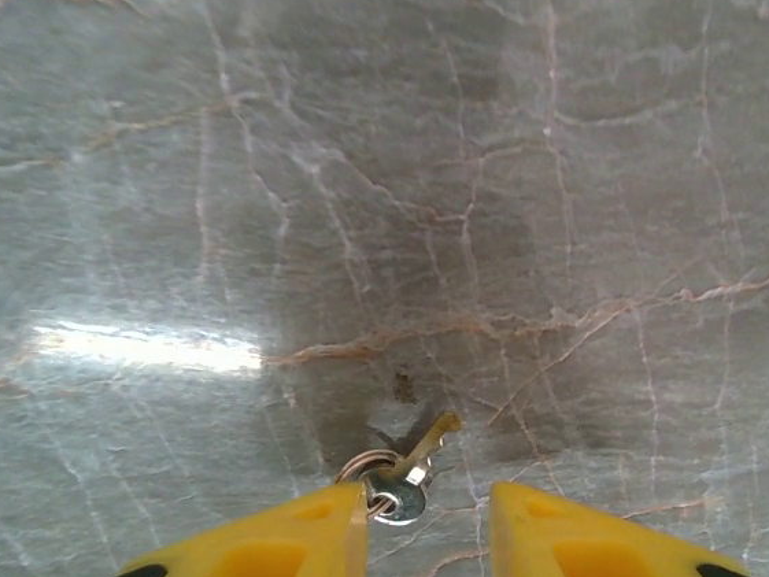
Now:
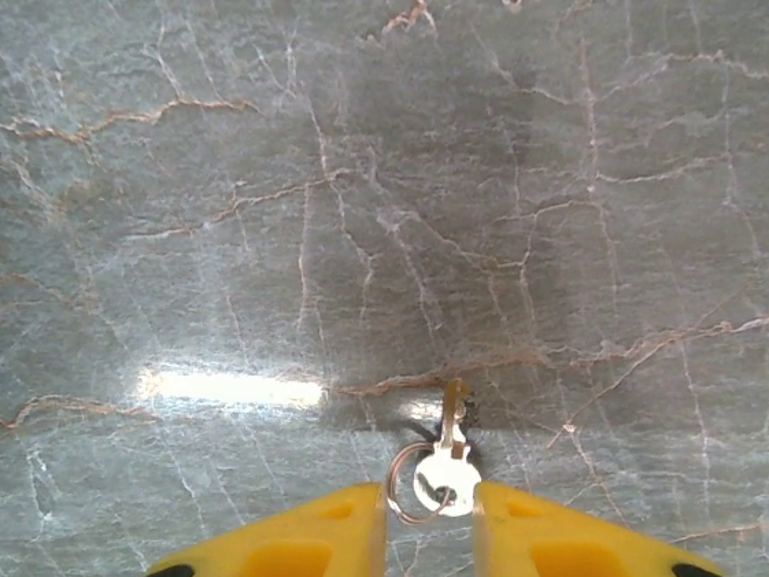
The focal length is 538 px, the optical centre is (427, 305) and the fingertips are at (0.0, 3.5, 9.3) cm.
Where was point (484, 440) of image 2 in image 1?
[418, 417]
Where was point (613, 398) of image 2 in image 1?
[561, 371]
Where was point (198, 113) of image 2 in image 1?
[52, 5]
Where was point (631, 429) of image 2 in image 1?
[579, 405]
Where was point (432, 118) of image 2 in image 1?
[360, 33]
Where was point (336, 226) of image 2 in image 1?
[242, 164]
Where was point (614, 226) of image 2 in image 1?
[572, 177]
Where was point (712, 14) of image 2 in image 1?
out of view
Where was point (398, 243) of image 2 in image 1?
[318, 187]
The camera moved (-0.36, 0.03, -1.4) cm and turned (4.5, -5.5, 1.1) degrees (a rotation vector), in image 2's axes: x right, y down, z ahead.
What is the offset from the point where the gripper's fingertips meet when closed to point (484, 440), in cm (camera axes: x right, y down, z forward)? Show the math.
In image 1: (418, 417)
Lens distortion: small
Corrected for the turn = (418, 417) rotated by (-4.5, 5.5, -1.1) degrees = (473, 462)
Disparity in y = 462 - 440 = 22 px
Pixels from centre = 462 - 305 = 157 px
Depth = (focal length × move down - pixels from centre × move ahead) / disparity = (538 × 0.03 - 157 × (-1.4)) / 22 = (16.14 - (-219.8)) / 22 = 235.94 / 22 = 10.7 cm
Right of the camera = (x - centre x) × depth / focal length = (484 - 427) × 10.7 / 538 = 1.1 cm
Down from the camera = (y - centre y) × depth / focal length = (440 - 305) × 10.7 / 538 = 2.7 cm
From the fingertips = (right, down, depth) - fingertips = (1.1, 2.7, 10.7) - (0.0, 3.5, 9.3) = (1.1, -0.8, 1.4) cm
Is that point where the fingertips would close? no
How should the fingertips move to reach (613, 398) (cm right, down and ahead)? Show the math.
In image 1: (561, 371)
Lens distortion: small
Corrected for the turn = (561, 371) rotated by (-4.5, 5.5, -1.1) degrees = (621, 414)
Disparity in y = 414 - 398 = 16 px
Pixels from centre = 414 - 305 = 109 px
Depth = (focal length × move down - pixels from centre × move ahead) / disparity = (538 × 0.03 - 109 × (-1.4)) / 16 = (16.14 - (-152.6)) / 16 = 168.74 / 16 = 10.5 cm
Right of the camera = (x - centre x) × depth / focal length = (613 - 427) × 10.5 / 538 = 3.6 cm
Down from the camera = (y - centre y) × depth / focal length = (398 - 305) × 10.5 / 538 = 1.8 cm
From the fingertips = (right, down, depth) - fingertips = (3.6, 1.8, 10.5) - (0.0, 3.5, 9.3) = (3.6, -1.7, 1.2) cm
Is that point where the fingertips would close? no
